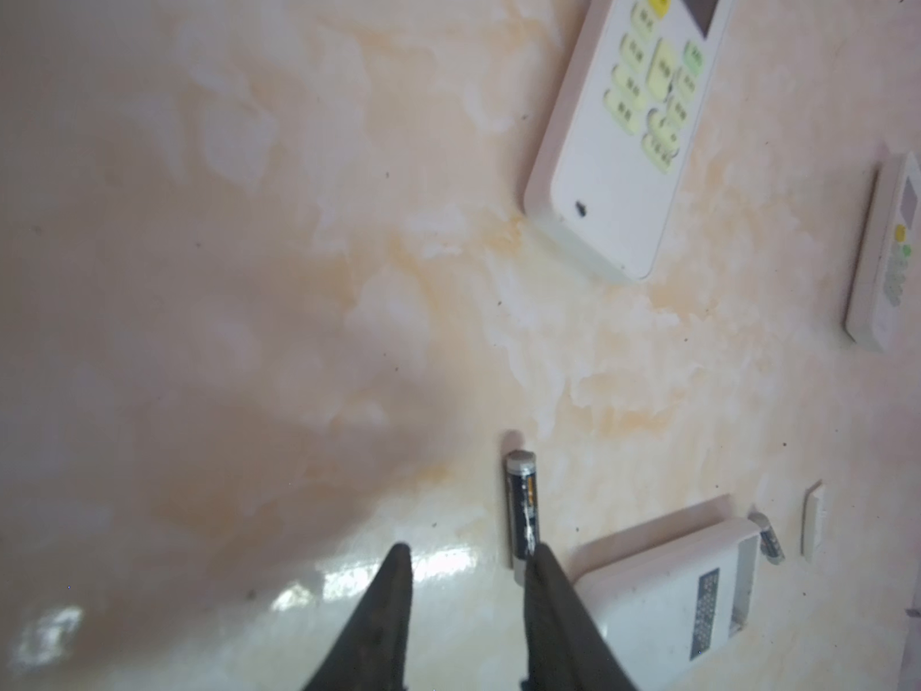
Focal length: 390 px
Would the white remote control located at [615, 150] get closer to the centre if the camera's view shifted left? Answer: no
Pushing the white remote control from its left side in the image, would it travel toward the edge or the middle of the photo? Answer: the edge
